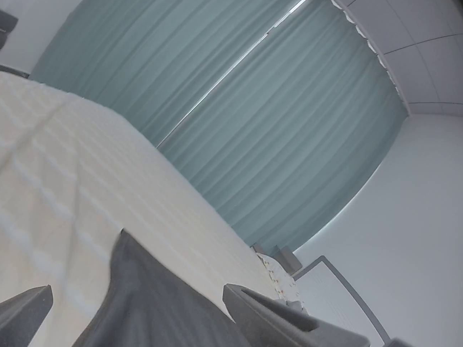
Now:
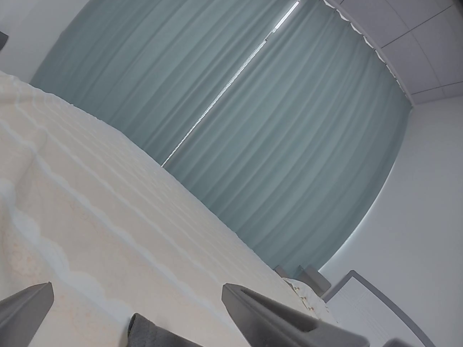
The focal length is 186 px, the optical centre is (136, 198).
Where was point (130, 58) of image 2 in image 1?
[134, 44]
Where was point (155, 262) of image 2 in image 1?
[134, 210]
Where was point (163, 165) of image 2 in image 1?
[158, 148]
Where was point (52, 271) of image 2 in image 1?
[95, 206]
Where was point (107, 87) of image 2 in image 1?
[111, 70]
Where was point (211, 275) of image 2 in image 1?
[168, 225]
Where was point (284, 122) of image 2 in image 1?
[273, 114]
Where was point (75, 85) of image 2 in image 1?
[81, 67]
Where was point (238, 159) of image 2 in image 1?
[226, 144]
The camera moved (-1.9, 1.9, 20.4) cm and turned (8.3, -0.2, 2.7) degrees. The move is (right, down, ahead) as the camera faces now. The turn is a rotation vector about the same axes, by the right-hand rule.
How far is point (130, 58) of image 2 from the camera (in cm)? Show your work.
Match in image 1: (134, 44)
Lens distortion: too large to triangulate
Estimated depth ≈ 132.1 cm
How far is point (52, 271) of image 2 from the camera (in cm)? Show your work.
Match in image 1: (95, 206)
Lens distortion: too large to triangulate
Estimated depth ≈ 9.2 cm
